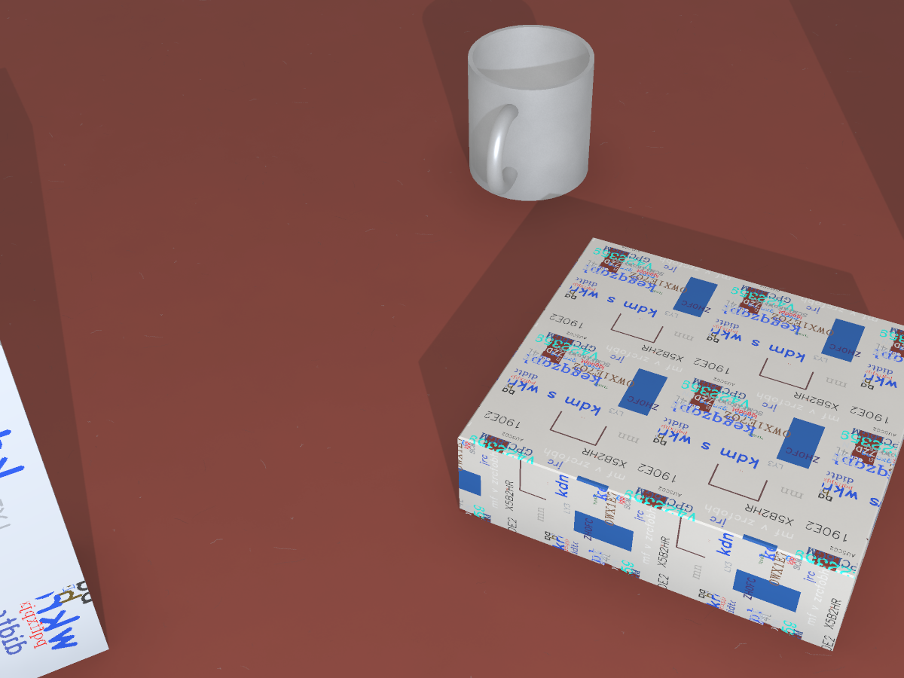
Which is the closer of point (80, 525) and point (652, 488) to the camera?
point (652, 488)

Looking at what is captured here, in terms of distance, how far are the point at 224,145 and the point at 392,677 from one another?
447 mm

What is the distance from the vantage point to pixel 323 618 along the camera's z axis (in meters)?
0.61

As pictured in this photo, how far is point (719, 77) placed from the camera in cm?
95.1

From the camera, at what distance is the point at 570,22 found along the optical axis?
1.01m

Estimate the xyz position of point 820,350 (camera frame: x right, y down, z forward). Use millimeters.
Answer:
(187, 6, 654)

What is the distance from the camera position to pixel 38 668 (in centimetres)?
58.3

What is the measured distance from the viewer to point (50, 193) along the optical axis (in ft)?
2.83

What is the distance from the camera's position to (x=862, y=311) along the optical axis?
758 millimetres

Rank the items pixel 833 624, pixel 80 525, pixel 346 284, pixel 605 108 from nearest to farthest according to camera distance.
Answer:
pixel 833 624
pixel 80 525
pixel 346 284
pixel 605 108

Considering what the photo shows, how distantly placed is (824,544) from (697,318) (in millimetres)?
153

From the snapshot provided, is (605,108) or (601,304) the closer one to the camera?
(601,304)

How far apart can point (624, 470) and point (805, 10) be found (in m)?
0.57

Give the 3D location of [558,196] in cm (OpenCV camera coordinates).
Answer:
(7.0, -9.3, 84.7)

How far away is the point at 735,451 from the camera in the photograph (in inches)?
23.81

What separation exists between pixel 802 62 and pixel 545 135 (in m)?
0.27

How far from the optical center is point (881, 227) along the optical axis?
2.676 feet

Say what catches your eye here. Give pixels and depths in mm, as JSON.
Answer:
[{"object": "box", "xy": [695, 436], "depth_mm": 612}]
